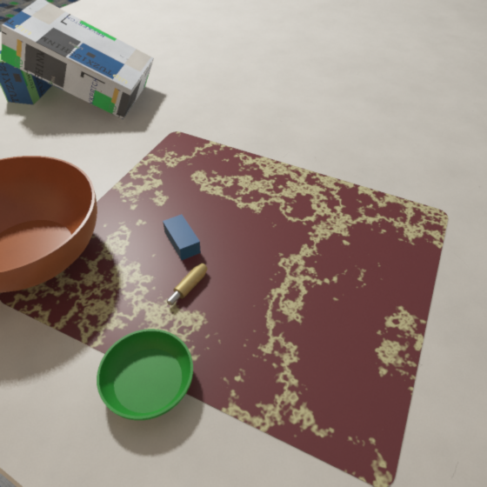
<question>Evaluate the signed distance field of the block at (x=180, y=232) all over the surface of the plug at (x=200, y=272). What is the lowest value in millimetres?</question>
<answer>16 mm.</answer>
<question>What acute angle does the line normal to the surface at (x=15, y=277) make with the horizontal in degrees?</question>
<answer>7 deg.</answer>
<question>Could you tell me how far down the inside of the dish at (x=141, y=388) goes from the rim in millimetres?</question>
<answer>13 mm.</answer>
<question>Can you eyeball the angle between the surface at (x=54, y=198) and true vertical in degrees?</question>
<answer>42 deg.</answer>
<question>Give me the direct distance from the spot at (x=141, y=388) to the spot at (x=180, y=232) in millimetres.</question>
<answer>128 mm.</answer>
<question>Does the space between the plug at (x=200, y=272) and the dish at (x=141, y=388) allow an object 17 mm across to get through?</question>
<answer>Yes.</answer>
